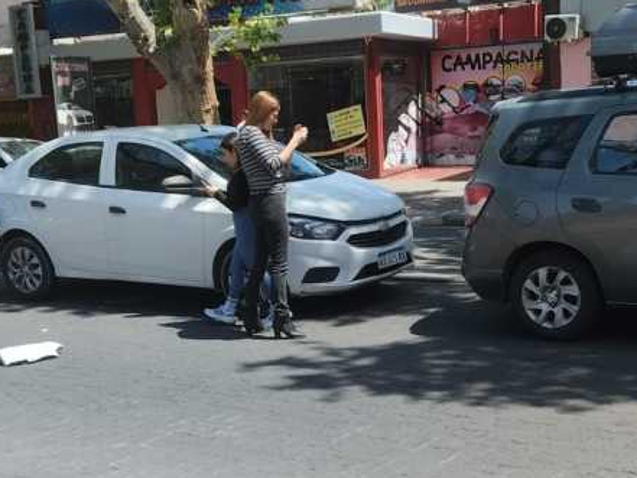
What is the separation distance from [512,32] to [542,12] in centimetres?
90

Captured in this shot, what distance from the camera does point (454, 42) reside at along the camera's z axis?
22330mm

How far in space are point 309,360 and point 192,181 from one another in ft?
7.49

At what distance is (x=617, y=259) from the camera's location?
22.6 feet

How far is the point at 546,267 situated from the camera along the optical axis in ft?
23.6

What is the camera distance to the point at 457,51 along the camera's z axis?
2248 centimetres

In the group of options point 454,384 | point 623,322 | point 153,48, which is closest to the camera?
point 454,384

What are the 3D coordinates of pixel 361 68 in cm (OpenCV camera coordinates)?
(90, -352, 2163)

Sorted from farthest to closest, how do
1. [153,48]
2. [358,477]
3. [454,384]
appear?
[153,48] → [454,384] → [358,477]

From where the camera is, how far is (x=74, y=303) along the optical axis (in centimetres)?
982

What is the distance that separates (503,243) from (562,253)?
411 millimetres

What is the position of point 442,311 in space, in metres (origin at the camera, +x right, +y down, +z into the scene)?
(1.02, 0.59, 8.58)

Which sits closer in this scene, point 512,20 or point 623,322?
point 623,322

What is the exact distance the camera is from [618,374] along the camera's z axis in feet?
20.8

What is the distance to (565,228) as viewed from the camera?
699 centimetres

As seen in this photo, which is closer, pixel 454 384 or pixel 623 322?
pixel 454 384

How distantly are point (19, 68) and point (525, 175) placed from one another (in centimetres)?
1506

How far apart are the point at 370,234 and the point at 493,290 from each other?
4.46ft

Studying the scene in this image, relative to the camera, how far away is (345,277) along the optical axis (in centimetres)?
829

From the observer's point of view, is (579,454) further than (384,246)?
No

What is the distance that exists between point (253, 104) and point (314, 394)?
2.35m

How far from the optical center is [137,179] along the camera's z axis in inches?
362

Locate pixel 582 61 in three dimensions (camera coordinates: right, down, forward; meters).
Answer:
(5.16, -3.46, 20.28)
